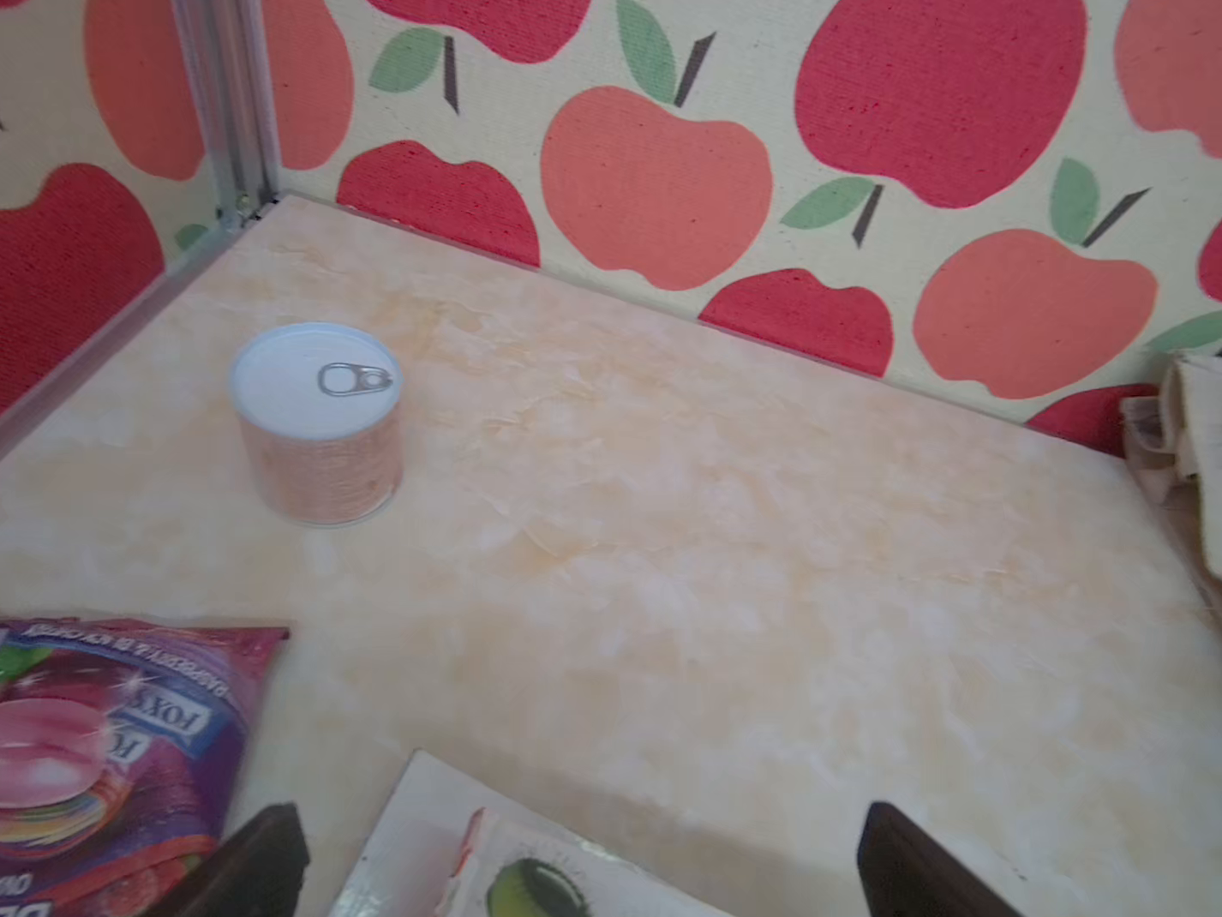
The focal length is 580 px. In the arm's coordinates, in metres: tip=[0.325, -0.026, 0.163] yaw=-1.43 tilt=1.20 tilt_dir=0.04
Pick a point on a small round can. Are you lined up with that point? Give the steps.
Small round can: pixel (314, 374)
Where the gripper would land if lowered vertically: (505, 913)
Gap right in the picture ≈ -0.107 m
Gap up in the picture ≈ 0.197 m
Picture right, in the arm's axes = (cos(yaw), sin(yaw)) = (cos(-1.43), sin(-1.43)) = (0.140, -0.990)
Picture up, in the arm's axes = (-sin(yaw), cos(yaw)) = (0.990, 0.140)
Move = gap right × picture right + gap up × picture up = -0.107 × (0.140, -0.990) + 0.197 × (0.990, 0.140) = (0.180, 0.134) m
Target = tip + move = (0.325, -0.026) + (0.180, 0.134) = (0.505, 0.108) m
Length of the move = √(0.180² + 0.134²) = 0.224 m
Lined up (within 0.02 m)? 0.224 ≥ 0.02, so no
